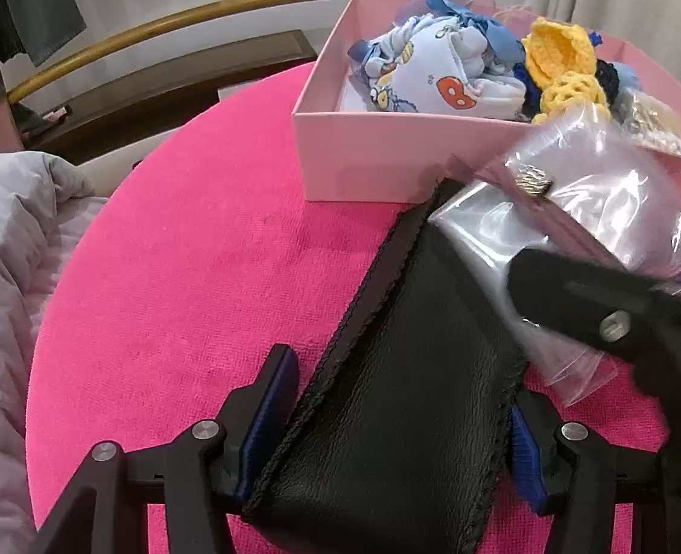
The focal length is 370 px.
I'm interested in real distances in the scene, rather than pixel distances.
Prompt: distance the spot at pixel [449, 102] and the spot at pixel [327, 407]
Use a full sentence.
Response: The direct distance between the spot at pixel [449, 102] and the spot at pixel [327, 407] works out to 15.2 centimeters.

Prompt: What's the distance to the spot at pixel [310, 286] from the camera position? Use a full sentence.
Response: In camera coordinates, the spot at pixel [310, 286] has a depth of 15.1 centimeters.

Prompt: Distance of the spot at pixel [136, 337] from the lens? Use a full sentence.
Response: Seen from the camera, the spot at pixel [136, 337] lies at a depth of 14.2 centimeters.

Prompt: Could you figure out which of the spot at pixel [496, 447] and the spot at pixel [91, 100] is farther away? Use a full sentence.
Response: Seen from the camera, of the spot at pixel [496, 447] and the spot at pixel [91, 100] the further one is the spot at pixel [91, 100].

Prompt: distance camera the spot at pixel [327, 407]
Use a full sentence.
Response: The camera's distance to the spot at pixel [327, 407] comes out to 9.3 centimeters.

